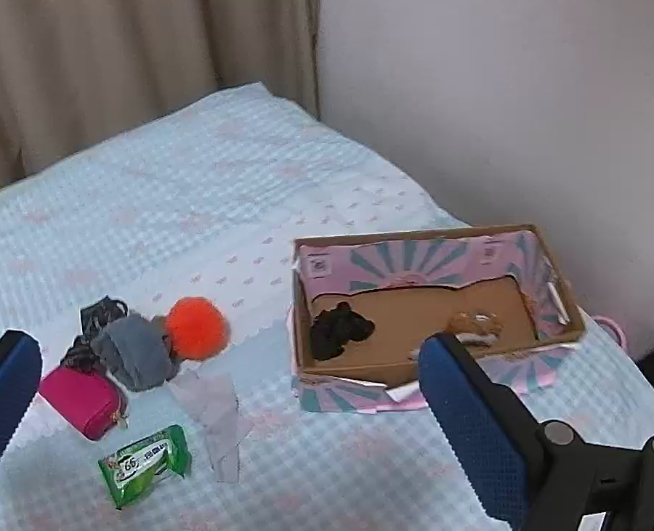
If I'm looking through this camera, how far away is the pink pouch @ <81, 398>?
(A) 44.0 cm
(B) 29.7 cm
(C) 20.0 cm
(A)
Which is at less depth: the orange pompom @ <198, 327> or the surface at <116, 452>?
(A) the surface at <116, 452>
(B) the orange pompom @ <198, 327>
(A)
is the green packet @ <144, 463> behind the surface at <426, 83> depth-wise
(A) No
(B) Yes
(A)
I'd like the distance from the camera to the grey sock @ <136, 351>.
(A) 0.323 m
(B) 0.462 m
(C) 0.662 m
(B)
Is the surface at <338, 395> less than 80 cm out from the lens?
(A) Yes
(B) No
(A)
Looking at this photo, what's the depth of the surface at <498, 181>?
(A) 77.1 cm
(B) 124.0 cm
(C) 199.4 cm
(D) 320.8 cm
(A)
